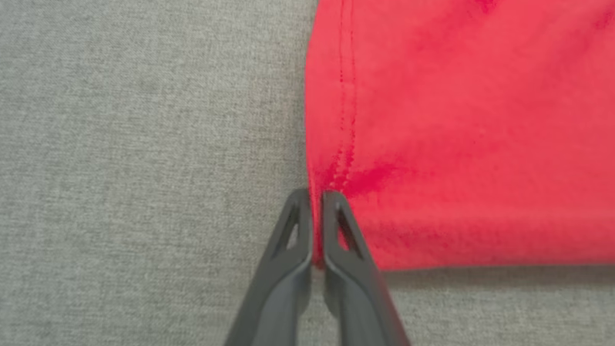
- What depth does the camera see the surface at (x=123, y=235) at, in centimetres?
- 12.5 cm.
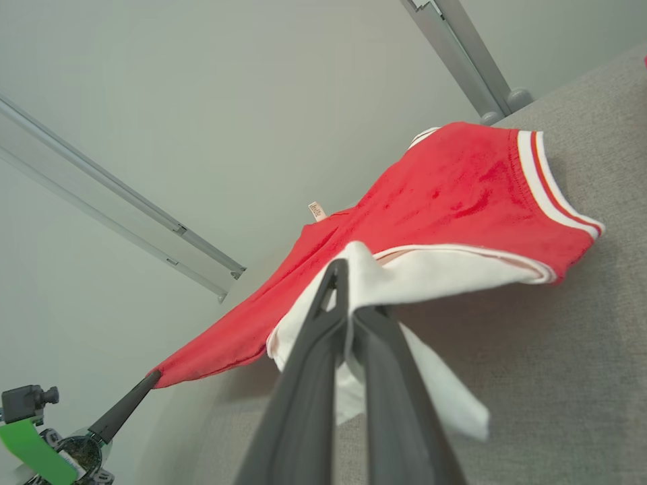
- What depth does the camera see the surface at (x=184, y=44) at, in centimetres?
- 69.2 cm.
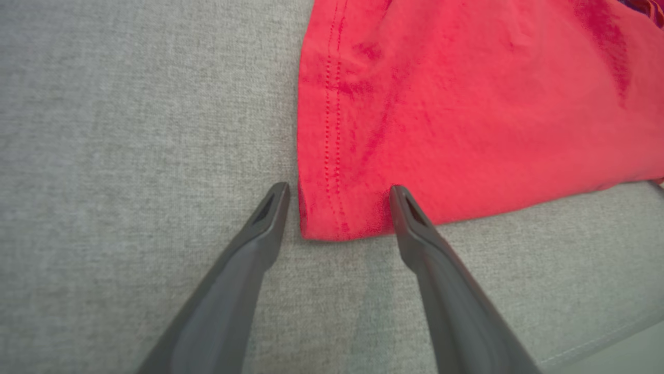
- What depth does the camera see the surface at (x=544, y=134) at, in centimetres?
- 14.8 cm.
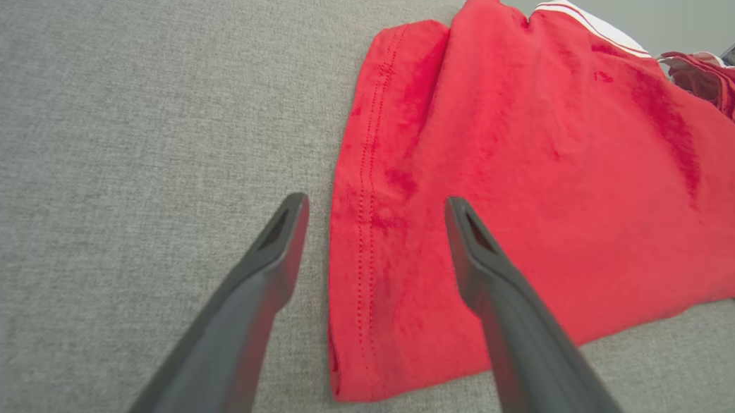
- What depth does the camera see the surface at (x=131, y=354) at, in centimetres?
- 10.4 cm.
